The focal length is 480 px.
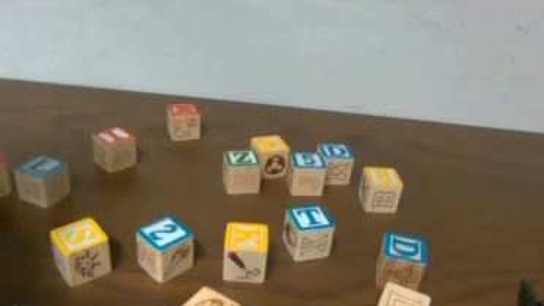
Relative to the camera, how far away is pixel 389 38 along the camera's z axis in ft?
1.900

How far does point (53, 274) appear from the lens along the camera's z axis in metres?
0.325

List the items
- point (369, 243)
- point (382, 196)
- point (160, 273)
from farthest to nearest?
point (382, 196)
point (369, 243)
point (160, 273)

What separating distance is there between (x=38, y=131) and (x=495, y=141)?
0.533m

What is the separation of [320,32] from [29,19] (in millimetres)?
352

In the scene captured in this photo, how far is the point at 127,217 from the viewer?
38.8 cm

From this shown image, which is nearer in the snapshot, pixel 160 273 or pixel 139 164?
pixel 160 273

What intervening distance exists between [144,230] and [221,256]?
6.4 centimetres

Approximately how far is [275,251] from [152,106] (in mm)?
293

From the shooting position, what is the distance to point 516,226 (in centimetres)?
43.3

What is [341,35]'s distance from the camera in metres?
0.580

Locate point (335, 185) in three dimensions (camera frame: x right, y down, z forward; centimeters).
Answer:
(6.2, 3.2, 46.2)

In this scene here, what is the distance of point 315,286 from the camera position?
33.9 cm

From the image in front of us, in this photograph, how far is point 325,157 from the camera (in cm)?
44.8

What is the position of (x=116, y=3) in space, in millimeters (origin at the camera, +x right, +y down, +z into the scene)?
(-183, -175, 569)

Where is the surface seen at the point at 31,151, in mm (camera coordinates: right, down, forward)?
(-235, -1, 464)

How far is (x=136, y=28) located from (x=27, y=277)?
351 mm

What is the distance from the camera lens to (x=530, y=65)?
0.590 metres

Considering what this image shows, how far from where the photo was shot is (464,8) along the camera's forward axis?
56.1 cm

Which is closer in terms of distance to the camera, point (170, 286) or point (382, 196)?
point (170, 286)

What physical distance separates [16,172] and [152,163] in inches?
4.86

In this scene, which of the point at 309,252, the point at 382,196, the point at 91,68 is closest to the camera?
the point at 309,252

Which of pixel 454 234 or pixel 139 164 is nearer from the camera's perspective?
pixel 454 234
